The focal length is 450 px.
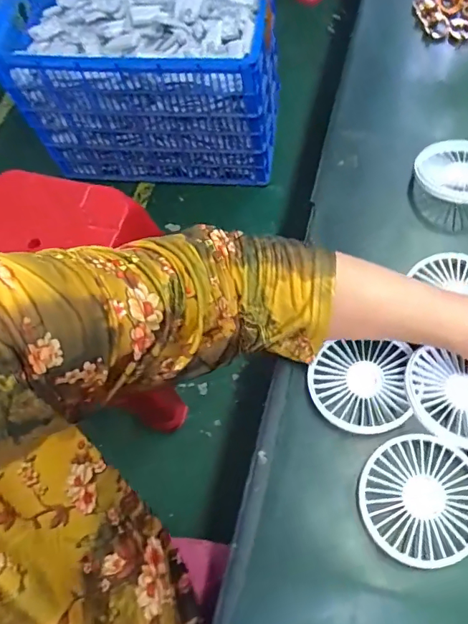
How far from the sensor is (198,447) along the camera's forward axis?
1.071 metres

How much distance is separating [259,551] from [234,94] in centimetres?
105.2

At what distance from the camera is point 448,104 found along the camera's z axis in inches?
19.02

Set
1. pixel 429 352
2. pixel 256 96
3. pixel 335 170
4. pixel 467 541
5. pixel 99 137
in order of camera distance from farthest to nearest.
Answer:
1. pixel 99 137
2. pixel 256 96
3. pixel 335 170
4. pixel 429 352
5. pixel 467 541

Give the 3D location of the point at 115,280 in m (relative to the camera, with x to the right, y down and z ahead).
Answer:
(-0.065, -0.017, 0.270)

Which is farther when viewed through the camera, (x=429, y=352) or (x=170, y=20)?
(x=170, y=20)

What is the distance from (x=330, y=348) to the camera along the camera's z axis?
364 millimetres

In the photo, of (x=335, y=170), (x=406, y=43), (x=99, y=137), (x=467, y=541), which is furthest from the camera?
(x=99, y=137)

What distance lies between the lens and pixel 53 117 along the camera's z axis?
3.958ft

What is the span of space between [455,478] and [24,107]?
1244 mm

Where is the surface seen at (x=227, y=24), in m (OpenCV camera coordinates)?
(-0.005, -0.714, 1.186)

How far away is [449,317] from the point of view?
28.9 centimetres

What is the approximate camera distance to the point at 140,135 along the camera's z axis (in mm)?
1246

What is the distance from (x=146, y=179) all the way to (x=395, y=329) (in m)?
1.194

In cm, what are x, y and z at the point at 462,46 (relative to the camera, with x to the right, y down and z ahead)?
(26.6, -30.4, 50.6)

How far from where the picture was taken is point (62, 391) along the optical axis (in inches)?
9.86

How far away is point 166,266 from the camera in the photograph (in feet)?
0.980

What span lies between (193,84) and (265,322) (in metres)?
0.924

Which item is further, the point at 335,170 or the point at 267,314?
the point at 335,170

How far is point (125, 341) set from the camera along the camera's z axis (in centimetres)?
27.4

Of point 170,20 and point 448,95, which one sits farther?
point 170,20

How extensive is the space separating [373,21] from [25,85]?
2.925 ft

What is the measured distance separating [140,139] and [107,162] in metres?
0.140
